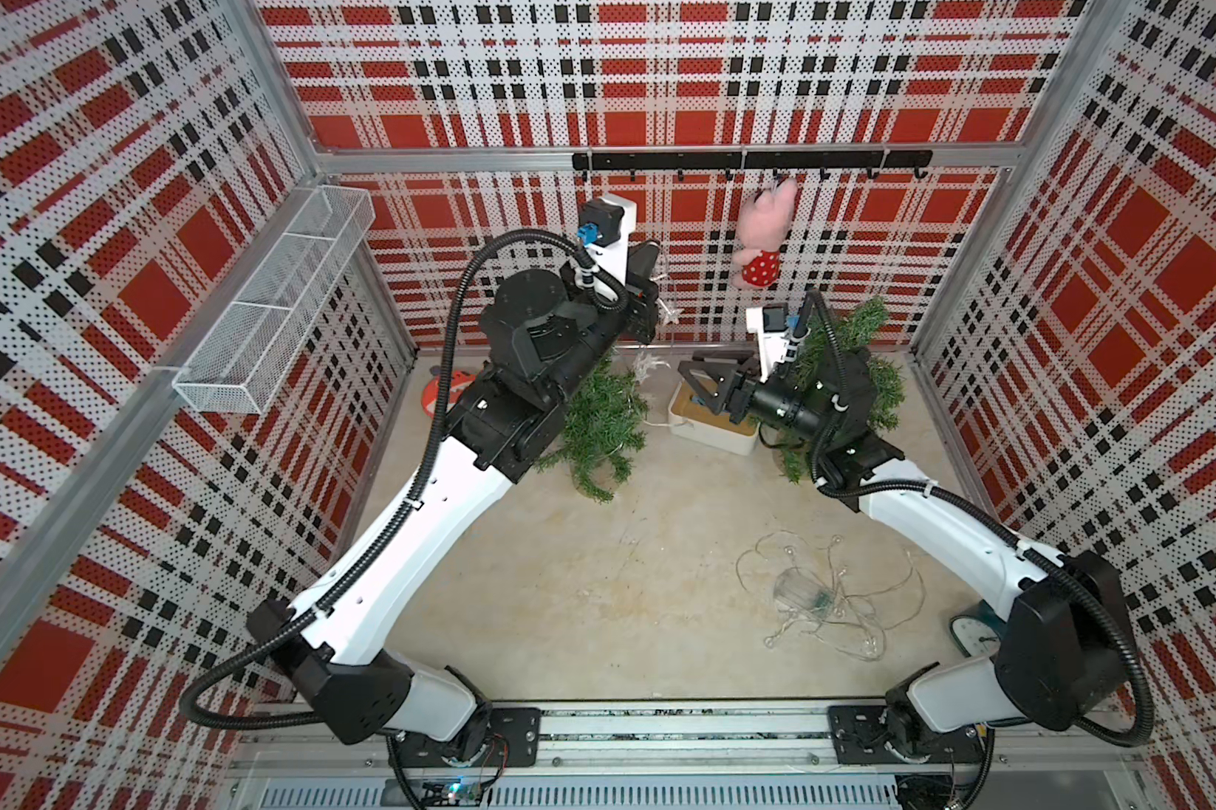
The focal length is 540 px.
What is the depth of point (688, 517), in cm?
96.7
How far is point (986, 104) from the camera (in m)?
0.871
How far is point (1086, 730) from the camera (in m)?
0.453
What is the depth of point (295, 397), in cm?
88.5
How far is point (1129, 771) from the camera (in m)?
0.724
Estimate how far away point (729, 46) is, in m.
0.798
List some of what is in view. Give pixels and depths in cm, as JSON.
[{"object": "aluminium base rail", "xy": [593, 760], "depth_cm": 74.3}, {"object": "white wire mesh basket", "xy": [240, 365], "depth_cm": 69.6}, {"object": "pink pig plush toy", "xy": [765, 216], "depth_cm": 92.9}]
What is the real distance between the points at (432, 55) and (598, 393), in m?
0.566
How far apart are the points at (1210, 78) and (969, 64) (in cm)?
28.5
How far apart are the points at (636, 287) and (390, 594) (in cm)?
32.8
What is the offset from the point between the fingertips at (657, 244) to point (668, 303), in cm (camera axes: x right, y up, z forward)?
1.5, -5.2, 6.1
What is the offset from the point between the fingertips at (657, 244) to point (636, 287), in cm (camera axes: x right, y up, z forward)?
-2.1, -6.1, -7.2
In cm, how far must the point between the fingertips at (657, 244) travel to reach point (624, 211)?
12.0
